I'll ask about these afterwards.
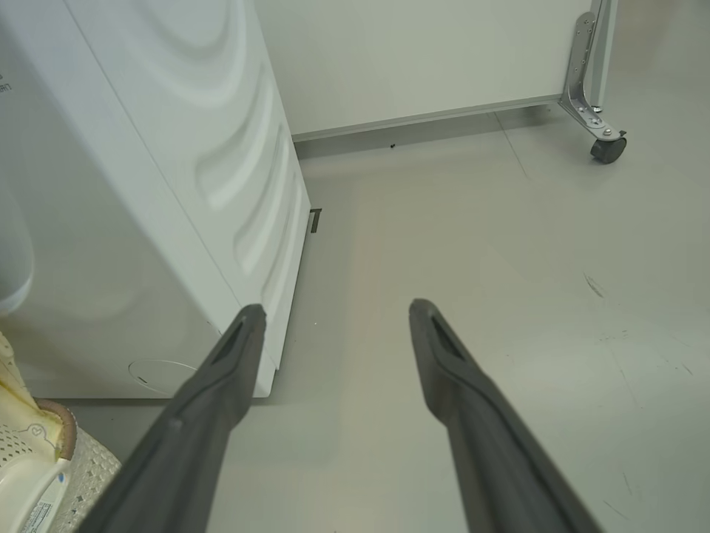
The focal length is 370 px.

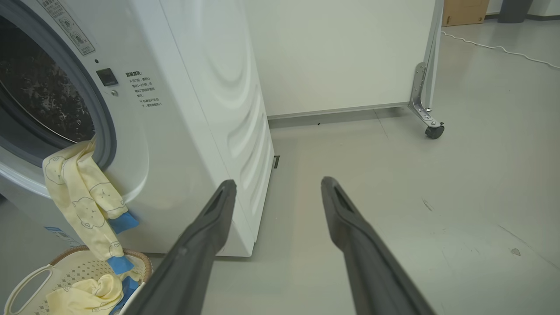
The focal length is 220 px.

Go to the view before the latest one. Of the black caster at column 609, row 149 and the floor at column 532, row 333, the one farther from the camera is the black caster.
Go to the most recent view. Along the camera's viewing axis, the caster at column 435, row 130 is 71.0 cm out.
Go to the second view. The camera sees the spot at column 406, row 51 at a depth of 70.3 cm.
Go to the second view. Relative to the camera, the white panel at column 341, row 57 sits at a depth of 73.1 cm.
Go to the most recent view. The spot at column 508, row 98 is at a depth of 82.1 cm.
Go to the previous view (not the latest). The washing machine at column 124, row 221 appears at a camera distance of 24.7 cm.
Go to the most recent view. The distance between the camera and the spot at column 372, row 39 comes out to 68.8 cm.
